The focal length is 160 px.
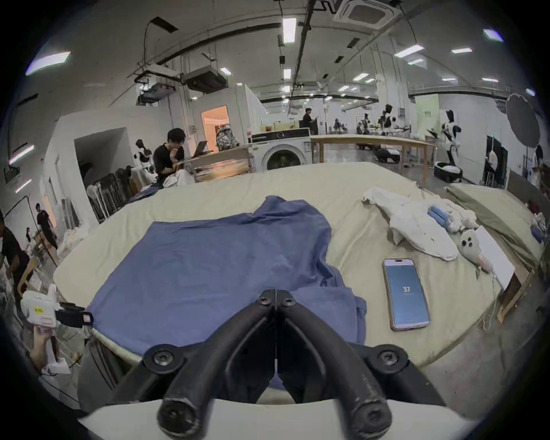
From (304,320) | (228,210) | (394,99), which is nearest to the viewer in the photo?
(304,320)

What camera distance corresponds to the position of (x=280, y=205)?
0.521 meters

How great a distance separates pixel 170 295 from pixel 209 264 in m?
0.116

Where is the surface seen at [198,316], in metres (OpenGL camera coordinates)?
(-0.135, -0.169, -0.235)

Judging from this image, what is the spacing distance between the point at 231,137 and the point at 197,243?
1.671 meters

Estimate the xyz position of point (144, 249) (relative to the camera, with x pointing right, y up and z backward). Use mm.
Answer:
(-441, -98, -432)

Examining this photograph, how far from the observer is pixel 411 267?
24.2cm

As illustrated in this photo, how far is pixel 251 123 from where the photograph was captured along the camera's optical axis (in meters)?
5.787

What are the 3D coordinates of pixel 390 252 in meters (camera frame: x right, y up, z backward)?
(0.256, -0.071, -0.297)

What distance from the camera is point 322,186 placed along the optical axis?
2.225 feet

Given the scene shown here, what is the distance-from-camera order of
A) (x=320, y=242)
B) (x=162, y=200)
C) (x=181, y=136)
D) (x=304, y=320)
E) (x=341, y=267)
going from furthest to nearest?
1. (x=181, y=136)
2. (x=162, y=200)
3. (x=320, y=242)
4. (x=341, y=267)
5. (x=304, y=320)

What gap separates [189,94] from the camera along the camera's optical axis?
481.5 centimetres

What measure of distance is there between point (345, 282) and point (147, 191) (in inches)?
59.58

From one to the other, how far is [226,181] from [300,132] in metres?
0.937

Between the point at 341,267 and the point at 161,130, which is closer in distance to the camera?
the point at 341,267

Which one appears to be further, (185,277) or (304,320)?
(185,277)

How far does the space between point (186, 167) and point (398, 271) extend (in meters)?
2.101

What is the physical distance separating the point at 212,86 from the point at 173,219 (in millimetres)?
6552

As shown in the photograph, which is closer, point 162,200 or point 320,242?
point 320,242

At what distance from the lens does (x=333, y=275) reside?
0.863 feet

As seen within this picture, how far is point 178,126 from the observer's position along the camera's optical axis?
16.285ft

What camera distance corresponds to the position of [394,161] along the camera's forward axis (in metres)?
3.291

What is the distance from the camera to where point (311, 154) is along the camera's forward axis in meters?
1.551
